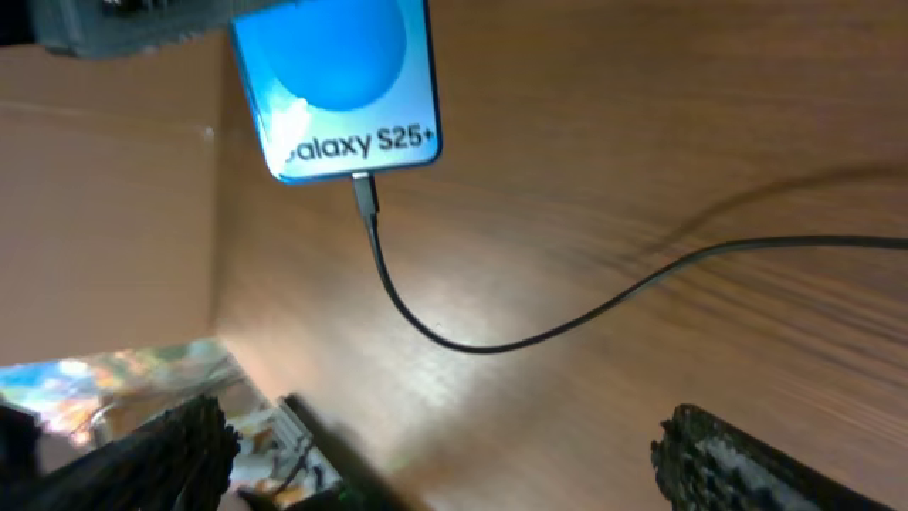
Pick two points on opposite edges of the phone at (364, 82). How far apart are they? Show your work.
True span ~ 7.6 cm
Opposite edges: (249, 99), (433, 73)
Span in the image = sqrt((433 - 249)**2 + (99 - 73)**2) = 186 px
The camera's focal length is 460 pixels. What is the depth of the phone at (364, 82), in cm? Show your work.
Distance = focal length * true span / span in the image = 460 * 7.6 / 186 = 18.8 cm
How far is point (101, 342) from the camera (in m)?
0.791
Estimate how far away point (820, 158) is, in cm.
22.2
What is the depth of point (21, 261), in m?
0.687
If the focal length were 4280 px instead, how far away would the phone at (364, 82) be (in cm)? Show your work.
Distance = focal length * true span / span in the image = 4280 * 7.6 / 186 = 174.9 cm
